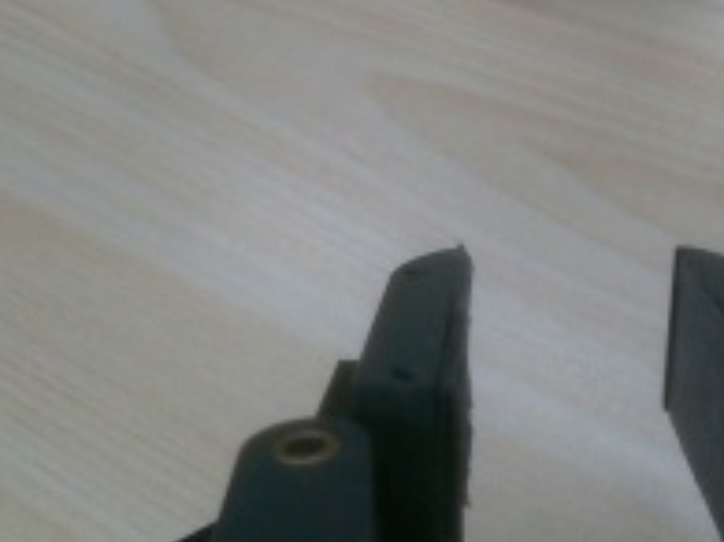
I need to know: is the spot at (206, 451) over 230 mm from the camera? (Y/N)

N

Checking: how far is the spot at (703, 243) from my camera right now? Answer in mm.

Approx. 158 mm

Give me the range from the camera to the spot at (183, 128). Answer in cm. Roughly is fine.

Approx. 21 cm

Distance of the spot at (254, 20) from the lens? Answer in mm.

Approx. 218 mm

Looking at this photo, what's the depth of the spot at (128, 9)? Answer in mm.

Approx. 232 mm

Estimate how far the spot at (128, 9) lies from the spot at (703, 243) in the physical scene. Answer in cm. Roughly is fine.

Approx. 17 cm

